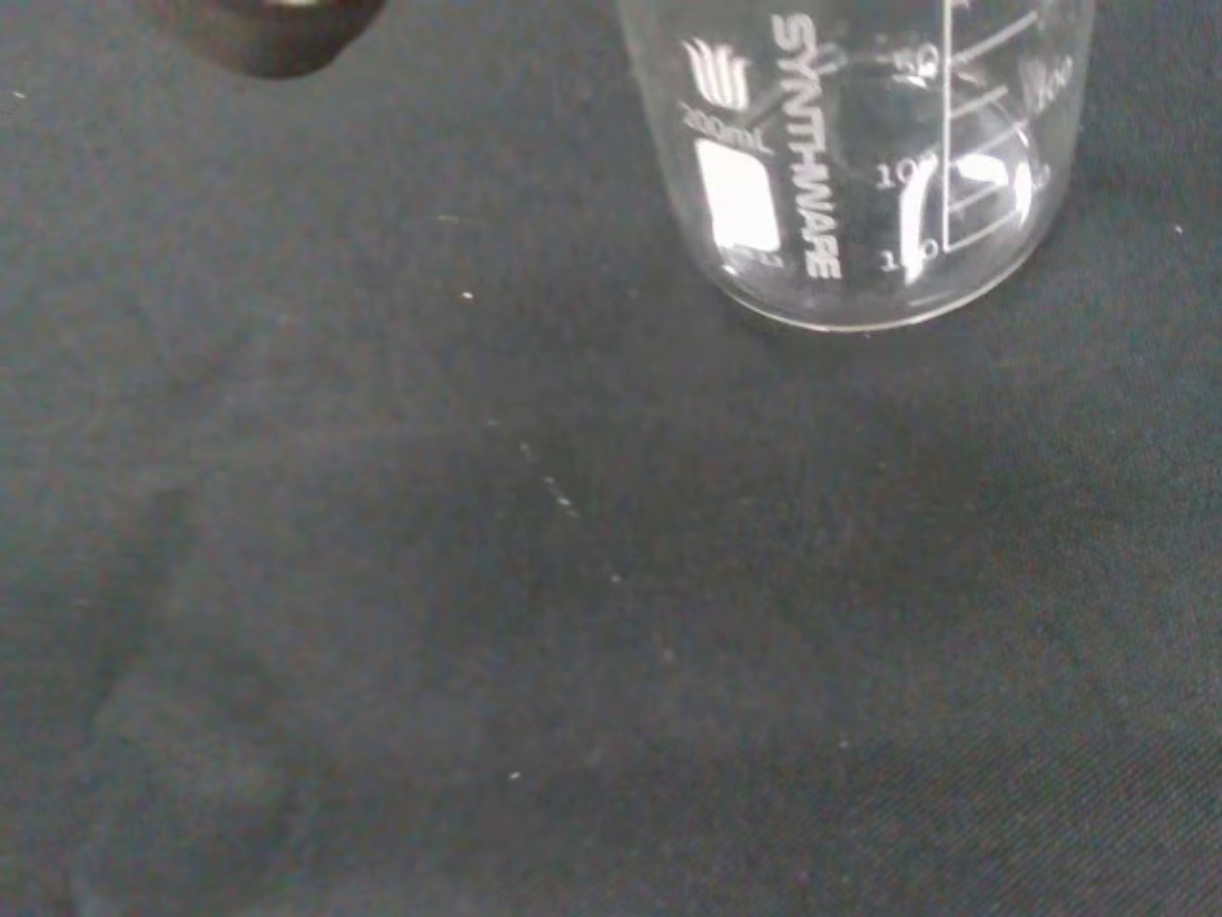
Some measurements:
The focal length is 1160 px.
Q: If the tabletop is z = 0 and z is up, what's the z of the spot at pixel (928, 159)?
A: 0.034 meters
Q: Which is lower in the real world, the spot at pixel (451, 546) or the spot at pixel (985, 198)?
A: The spot at pixel (451, 546)
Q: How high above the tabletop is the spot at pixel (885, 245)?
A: 0.019 meters
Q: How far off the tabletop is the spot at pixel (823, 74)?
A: 0.051 meters
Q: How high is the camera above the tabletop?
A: 0.152 meters
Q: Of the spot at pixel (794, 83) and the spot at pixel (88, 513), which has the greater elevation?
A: The spot at pixel (794, 83)
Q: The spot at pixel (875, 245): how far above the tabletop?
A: 0.020 meters
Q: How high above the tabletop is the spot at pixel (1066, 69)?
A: 0.035 meters
